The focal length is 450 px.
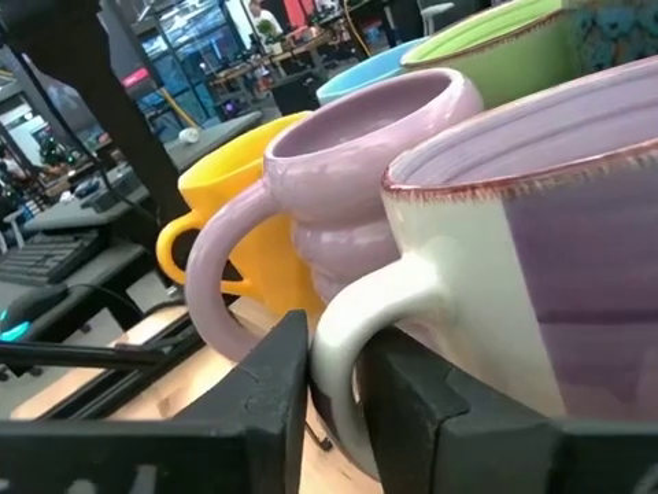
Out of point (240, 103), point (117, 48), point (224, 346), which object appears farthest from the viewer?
point (240, 103)

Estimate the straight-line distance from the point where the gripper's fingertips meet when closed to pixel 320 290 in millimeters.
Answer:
73

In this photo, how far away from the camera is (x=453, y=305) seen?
88 millimetres

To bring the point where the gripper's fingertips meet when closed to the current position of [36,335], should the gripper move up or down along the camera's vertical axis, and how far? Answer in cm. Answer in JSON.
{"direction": "down", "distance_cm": 12.1}

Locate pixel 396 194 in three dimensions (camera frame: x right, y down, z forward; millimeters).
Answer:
(14, -11, 92)

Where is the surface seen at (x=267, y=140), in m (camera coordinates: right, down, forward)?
(-0.039, -0.067, 0.279)

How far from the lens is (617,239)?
0.07 metres

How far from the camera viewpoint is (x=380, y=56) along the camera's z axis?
321mm

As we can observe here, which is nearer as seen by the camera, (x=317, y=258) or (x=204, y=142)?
(x=317, y=258)

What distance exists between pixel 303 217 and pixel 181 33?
5.83 metres

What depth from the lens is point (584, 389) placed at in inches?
3.18

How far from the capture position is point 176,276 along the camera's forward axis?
239 mm

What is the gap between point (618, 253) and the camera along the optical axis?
6.8 centimetres

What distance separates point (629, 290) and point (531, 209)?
0.062 feet

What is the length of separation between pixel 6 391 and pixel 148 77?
91.66 inches

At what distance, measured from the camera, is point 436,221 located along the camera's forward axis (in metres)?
0.08

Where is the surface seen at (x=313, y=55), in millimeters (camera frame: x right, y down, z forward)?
(-178, -2056, 4769)

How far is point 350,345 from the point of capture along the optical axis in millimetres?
86

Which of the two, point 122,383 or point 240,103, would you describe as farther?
point 240,103

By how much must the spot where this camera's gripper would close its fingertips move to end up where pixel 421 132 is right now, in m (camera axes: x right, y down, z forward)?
(0.027, -0.054, 0.029)

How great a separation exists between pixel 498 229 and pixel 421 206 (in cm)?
1.5

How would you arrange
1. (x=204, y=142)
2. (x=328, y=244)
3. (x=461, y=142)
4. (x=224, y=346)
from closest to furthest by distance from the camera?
(x=461, y=142) → (x=328, y=244) → (x=224, y=346) → (x=204, y=142)

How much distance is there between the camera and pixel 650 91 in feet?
0.40

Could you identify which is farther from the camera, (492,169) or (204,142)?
(204,142)

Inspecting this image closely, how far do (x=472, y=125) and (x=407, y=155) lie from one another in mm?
22

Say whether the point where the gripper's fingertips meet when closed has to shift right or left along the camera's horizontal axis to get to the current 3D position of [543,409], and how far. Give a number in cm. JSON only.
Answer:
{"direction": "right", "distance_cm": 3.9}
